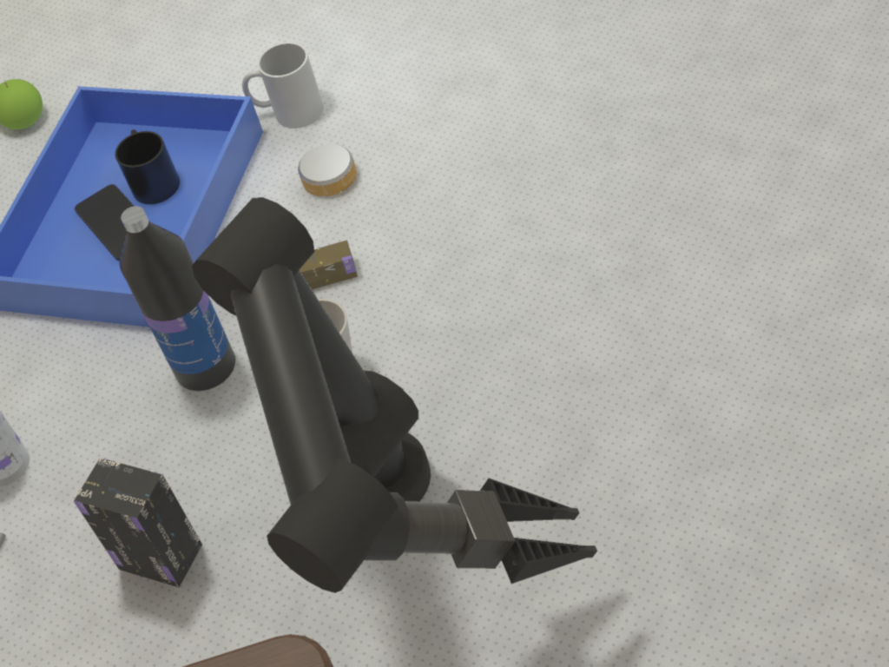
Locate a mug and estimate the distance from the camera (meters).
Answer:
(148,167), 2.297 meters

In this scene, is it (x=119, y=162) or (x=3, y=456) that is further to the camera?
(x=119, y=162)

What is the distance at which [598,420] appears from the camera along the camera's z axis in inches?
77.62

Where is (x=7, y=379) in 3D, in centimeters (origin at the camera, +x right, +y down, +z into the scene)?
(-62.3, 6.6, 218.6)

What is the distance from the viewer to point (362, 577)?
1.887 meters

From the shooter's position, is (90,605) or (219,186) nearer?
(90,605)

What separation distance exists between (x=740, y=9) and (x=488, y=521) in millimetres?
1124

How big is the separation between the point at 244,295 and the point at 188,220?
23.55 inches

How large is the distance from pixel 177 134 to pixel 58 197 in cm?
21.2

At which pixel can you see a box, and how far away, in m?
(139, 521), 1.800 m

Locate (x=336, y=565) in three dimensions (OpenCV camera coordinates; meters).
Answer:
(-0.107, 0.229, 1.515)

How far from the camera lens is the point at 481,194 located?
7.399 feet

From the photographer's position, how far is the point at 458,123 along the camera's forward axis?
7.728ft

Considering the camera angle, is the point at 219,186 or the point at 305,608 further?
the point at 219,186

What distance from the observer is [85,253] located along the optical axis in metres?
2.314

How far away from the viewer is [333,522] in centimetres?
152.3

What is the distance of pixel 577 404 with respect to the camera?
199.3 cm

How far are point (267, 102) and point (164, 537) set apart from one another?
825mm

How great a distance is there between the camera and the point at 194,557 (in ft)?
6.375
